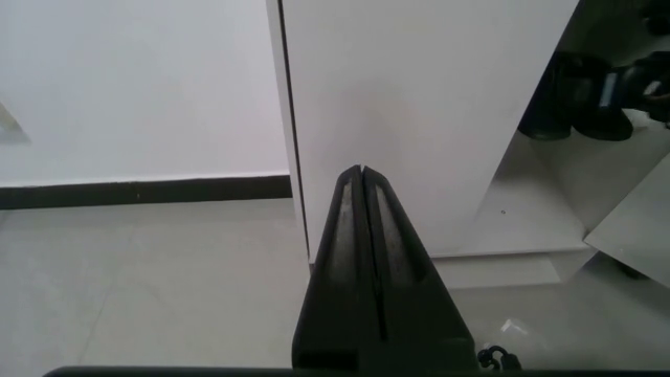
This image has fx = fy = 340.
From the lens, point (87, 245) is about 58 cm away.
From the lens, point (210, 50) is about 45 cm away.
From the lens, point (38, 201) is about 61 cm away.
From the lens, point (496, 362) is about 47 cm away.
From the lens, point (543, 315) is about 52 cm away.
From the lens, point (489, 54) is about 24 cm away.
